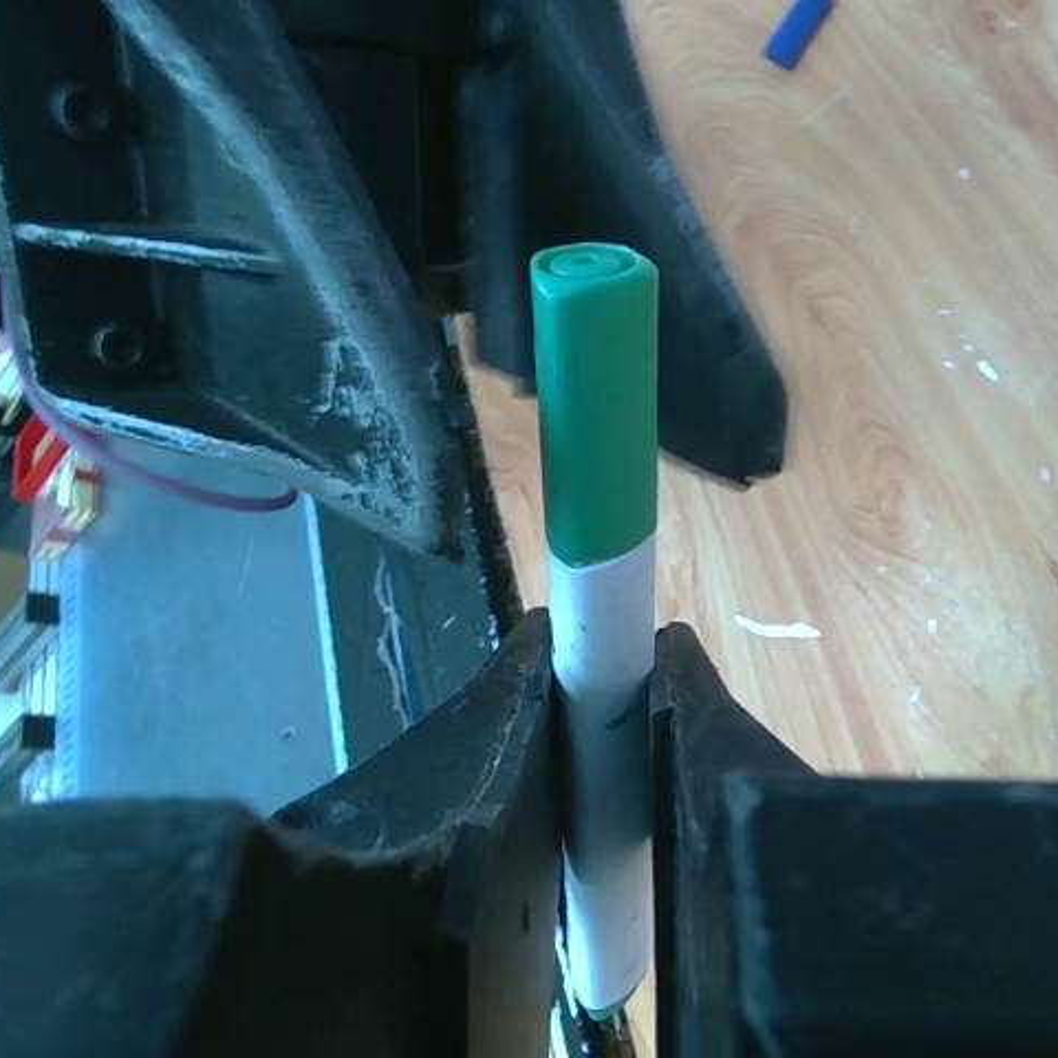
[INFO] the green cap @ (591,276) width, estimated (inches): 0.4
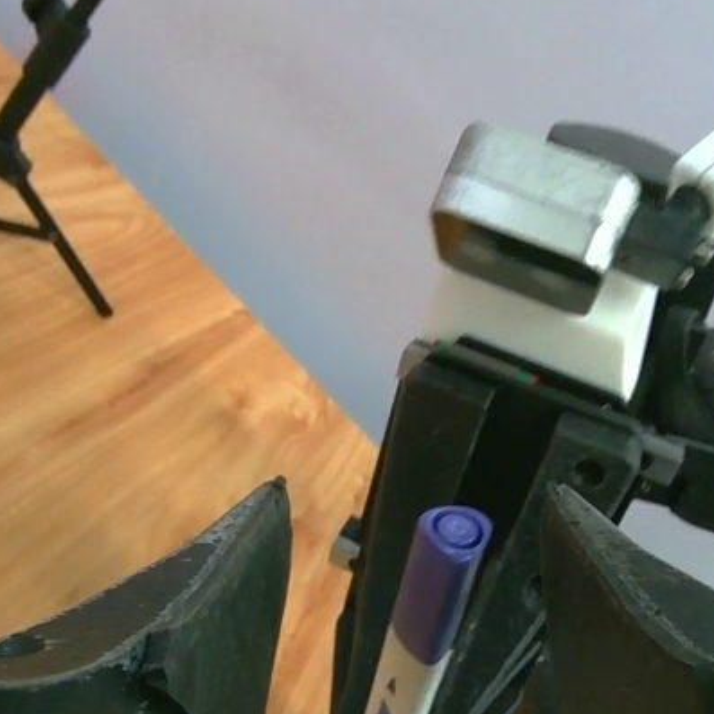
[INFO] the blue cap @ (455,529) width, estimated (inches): 0.5
